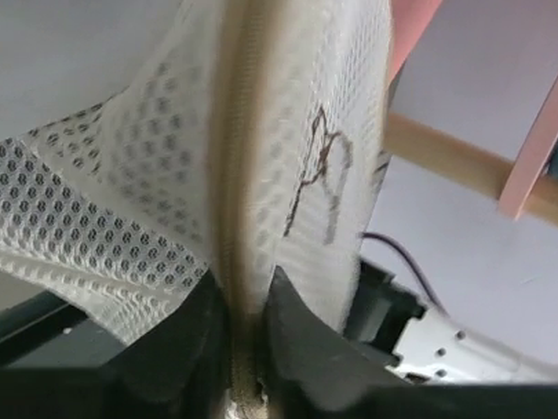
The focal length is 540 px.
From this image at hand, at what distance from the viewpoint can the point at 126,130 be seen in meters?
0.139

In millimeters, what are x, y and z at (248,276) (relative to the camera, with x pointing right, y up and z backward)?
(-7, -15, -120)

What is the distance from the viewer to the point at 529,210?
0.389 metres

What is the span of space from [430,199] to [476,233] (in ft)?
0.248

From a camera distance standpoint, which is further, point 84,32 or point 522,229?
point 522,229

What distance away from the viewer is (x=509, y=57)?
64.5 cm

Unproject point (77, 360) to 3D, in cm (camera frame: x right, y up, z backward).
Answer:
(-13.8, -10.4, -36.0)

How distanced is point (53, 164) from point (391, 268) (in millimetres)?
708

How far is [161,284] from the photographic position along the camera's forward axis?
0.157m

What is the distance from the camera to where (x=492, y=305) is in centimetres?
77.1

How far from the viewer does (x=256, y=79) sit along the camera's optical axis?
12.2 cm

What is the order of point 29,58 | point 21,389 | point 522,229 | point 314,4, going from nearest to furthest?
1. point 21,389
2. point 29,58
3. point 314,4
4. point 522,229

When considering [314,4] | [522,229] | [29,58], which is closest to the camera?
[29,58]

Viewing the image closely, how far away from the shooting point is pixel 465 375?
18.17 inches

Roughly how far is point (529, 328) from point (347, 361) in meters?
0.758

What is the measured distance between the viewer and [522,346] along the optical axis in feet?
2.531

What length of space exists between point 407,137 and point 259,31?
31.5cm

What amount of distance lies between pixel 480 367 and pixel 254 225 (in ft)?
1.328

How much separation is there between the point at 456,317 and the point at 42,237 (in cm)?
74.4

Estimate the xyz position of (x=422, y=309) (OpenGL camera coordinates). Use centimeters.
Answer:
(11.8, -8.3, -45.7)

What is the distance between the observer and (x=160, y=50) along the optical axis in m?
0.139

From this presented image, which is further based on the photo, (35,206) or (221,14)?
(35,206)
